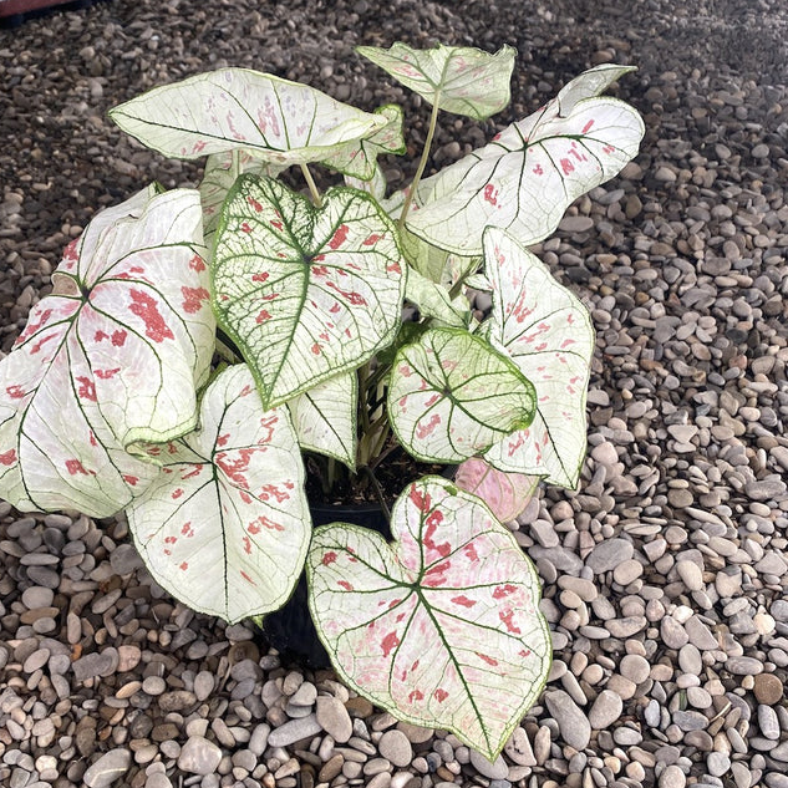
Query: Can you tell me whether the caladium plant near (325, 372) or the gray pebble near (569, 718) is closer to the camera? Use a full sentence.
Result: Depth-wise, of the caladium plant near (325, 372) and the gray pebble near (569, 718), the nearer is the caladium plant.
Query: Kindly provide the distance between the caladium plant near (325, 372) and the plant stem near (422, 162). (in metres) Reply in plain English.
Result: Straight-line distance, the caladium plant near (325, 372) to the plant stem near (422, 162): 0.202 m.
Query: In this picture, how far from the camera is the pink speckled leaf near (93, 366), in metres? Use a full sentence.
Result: The z-distance from the camera to the pink speckled leaf near (93, 366) is 0.946 m.
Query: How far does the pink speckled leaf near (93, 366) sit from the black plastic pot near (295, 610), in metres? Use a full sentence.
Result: The real-world distance between the black plastic pot near (295, 610) and the pink speckled leaf near (93, 366) is approximately 0.286 m.
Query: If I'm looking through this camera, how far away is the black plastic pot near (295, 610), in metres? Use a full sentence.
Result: The z-distance from the camera to the black plastic pot near (295, 610) is 1.137 m.
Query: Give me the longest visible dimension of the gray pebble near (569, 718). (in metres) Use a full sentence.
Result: The maximum extent of the gray pebble near (569, 718) is roughly 0.051 m.
